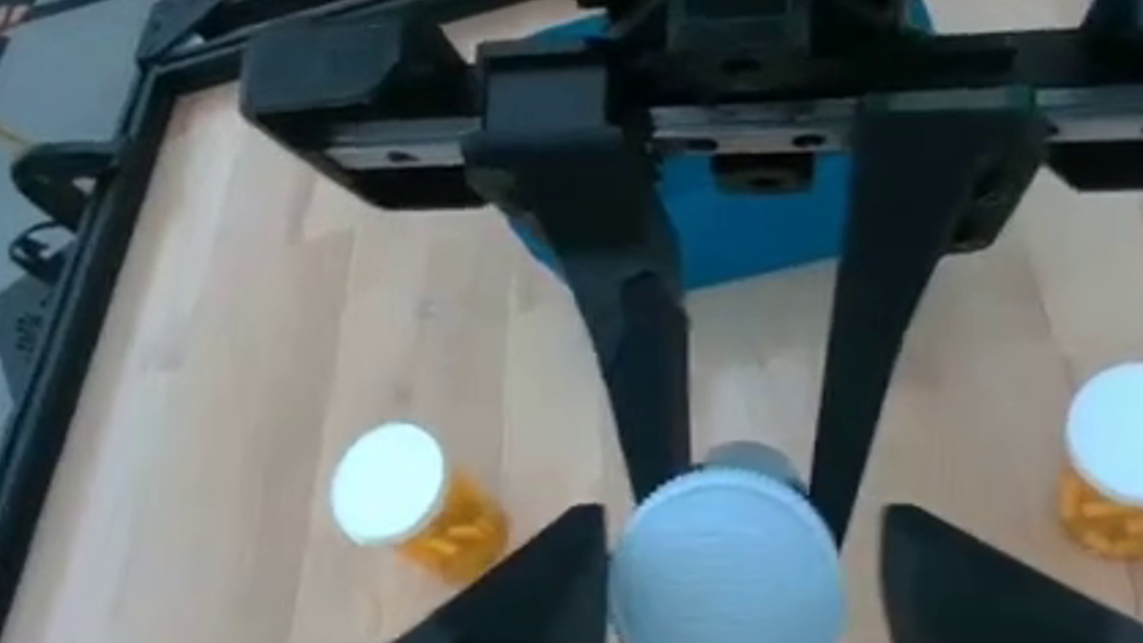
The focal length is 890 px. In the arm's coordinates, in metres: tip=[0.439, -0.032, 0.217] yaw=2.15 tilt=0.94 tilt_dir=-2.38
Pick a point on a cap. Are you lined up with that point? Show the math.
Cap: pixel (725, 597)
Where the gripper would land if lowered vertically: (751, 549)
Error right in the image: about -0.003 m
Error up in the image: about -0.008 m
Image right, in the arm's axes = (cos(yaw), sin(yaw)) = (cos(2.15), sin(2.15)) = (-0.547, 0.837)
Image up, in the arm's axes = (-sin(yaw), cos(yaw)) = (-0.837, -0.547)
Move = error right * image right + error up * image up = -0.003 * (-0.547, 0.837) + (-0.008) * (-0.837, -0.547) = (0.008, 0.002) m
New position = tip + move = (0.439, -0.032) + (0.008, 0.002) = (0.447, -0.030) m
Length of the move = sqrt(0.008^2 + 0.002^2) = 0.008 m
Lined up (within 0.02 m)? 0.008 < 0.02, so yes
